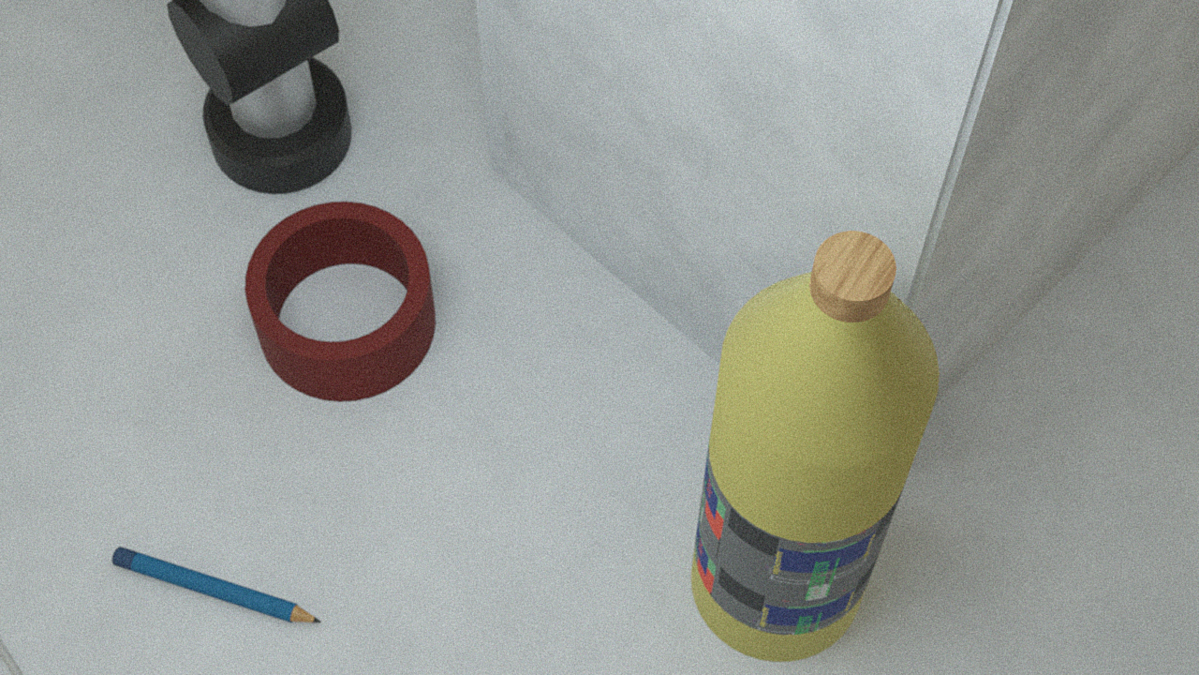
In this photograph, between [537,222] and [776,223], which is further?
[537,222]

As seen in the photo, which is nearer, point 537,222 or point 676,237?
point 676,237

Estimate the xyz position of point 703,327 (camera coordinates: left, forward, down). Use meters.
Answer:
(-0.056, 0.984, -0.005)

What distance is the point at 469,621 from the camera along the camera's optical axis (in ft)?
3.046

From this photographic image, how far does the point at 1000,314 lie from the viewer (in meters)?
0.964

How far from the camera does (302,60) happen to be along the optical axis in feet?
3.208

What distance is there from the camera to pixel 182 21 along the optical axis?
957 mm

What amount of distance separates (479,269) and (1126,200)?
36.3 cm

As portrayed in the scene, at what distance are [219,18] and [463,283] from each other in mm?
197

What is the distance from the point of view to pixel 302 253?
1.004 m

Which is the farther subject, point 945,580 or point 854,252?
point 945,580

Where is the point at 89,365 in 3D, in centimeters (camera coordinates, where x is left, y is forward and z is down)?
(27.8, 99.7, 1.5)

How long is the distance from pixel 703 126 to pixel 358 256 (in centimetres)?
26.3

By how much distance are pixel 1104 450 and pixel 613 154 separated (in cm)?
30.8

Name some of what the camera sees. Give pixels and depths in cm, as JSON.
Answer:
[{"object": "bottle", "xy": [809, 451], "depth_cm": 71.3}]

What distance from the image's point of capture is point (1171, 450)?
0.978 metres

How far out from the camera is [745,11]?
750 mm

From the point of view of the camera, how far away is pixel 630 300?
1020 millimetres
